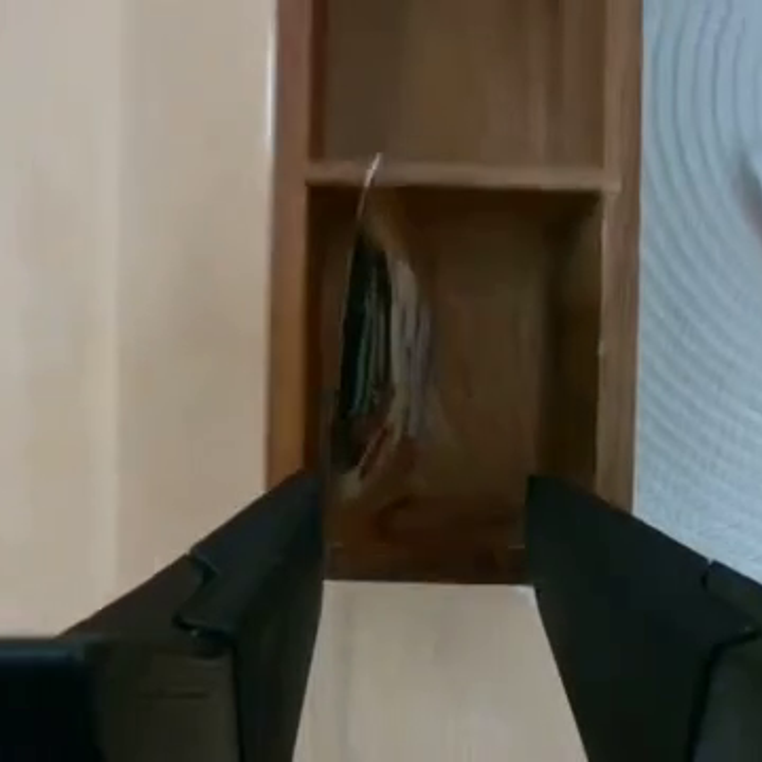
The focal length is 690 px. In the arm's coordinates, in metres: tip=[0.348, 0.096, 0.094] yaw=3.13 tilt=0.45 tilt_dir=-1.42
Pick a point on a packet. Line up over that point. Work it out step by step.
Packet: pixel (377, 365)
Going straight down, the gripper lands at: (437, 483)
Error right in the image ~ -0.014 m
Error up in the image ~ 0.029 m
Image right, in the arm's axes = (cos(yaw), sin(yaw)) = (cos(3.13), sin(3.13)) = (-1.000, 0.012)
Image up, in the arm's axes = (-sin(yaw), cos(yaw)) = (-0.012, -1.000)
Move = error right * image right + error up * image up = -0.014 * (-1.000, 0.012) + 0.029 * (-0.012, -1.000) = (0.014, -0.029) m
Goal = tip + move = (0.348, 0.096) + (0.014, -0.029) = (0.362, 0.067) m
Distance to move = sqrt(0.014**2 + (-0.029)**2) = 0.032 m
Lined up before moving (within 0.02 m)? 0.032 >= 0.02, so no
